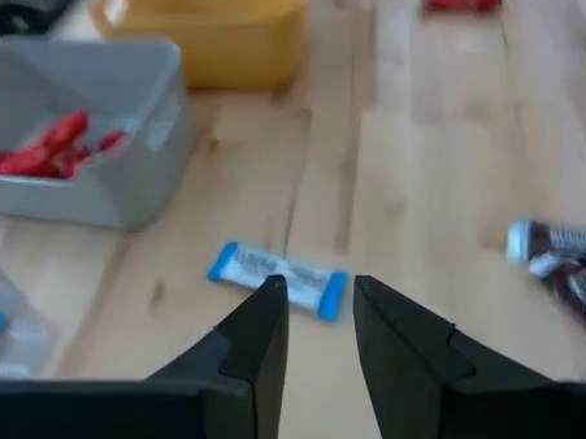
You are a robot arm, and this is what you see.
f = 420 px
[INFO] shallower of the surface at (5, 101) and the surface at (372, 381): surface at (372, 381)
[INFO] the surface at (346, 418) camera range (centimetres): 23
[INFO] closer one (the surface at (515, 330), the surface at (450, 55)): surface at (515, 330)
[INFO] the surface at (438, 56)/the surface at (203, 165) closer to camera: surface at (203, 165)
[INFO] the surface at (438, 56) ↔ the surface at (5, 101) distance (centimetres): 41
[INFO] the surface at (372, 381) distance from the surface at (515, 330) (centimetres): 20
[INFO] point-to-point distance the surface at (203, 165)–the surface at (346, 418) (centimetres): 23
